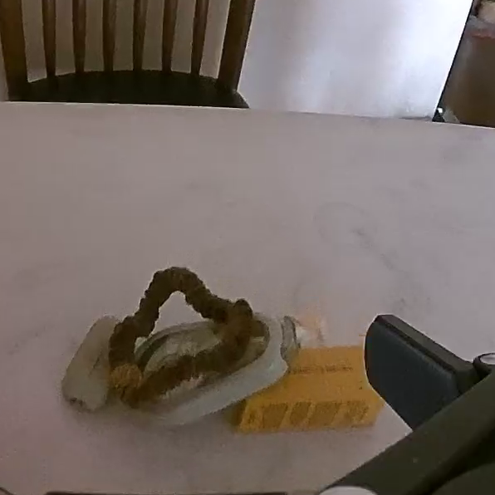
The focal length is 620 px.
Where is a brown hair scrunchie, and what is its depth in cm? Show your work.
Position in the image: (235, 321)
Endpoints: (122, 401), (216, 296)
Apparent span = √((216 − 122)² + (401 − 296)²) = 141 px
Real span ≈ 6.4 cm
Distance from the camera = focal length × real span / apparent span = 620 × 6.4 / 141 = 28.1 cm
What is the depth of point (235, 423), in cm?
28.2
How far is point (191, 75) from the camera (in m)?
1.128
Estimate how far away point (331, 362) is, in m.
0.278
